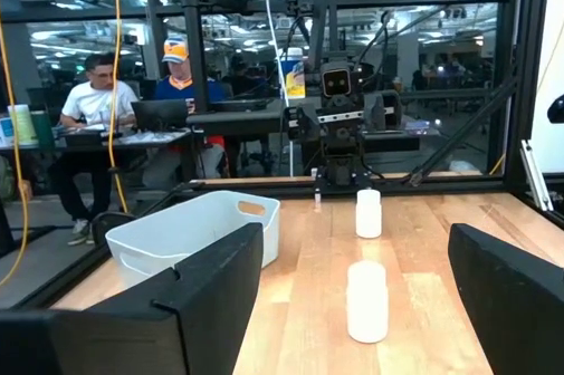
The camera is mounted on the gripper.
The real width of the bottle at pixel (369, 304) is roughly 1.5 inches.
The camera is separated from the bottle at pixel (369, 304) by 13.3 inches.
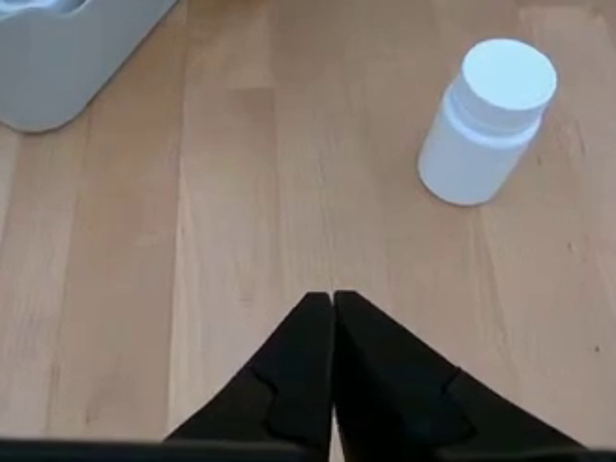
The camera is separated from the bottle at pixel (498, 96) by 8.8 inches.
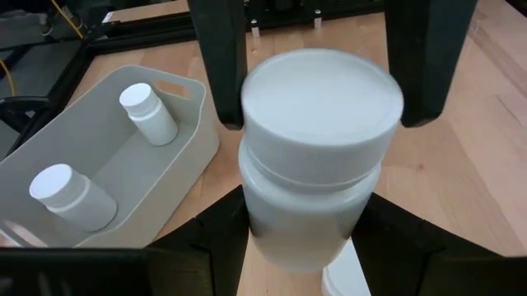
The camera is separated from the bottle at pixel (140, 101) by 11.0 inches.
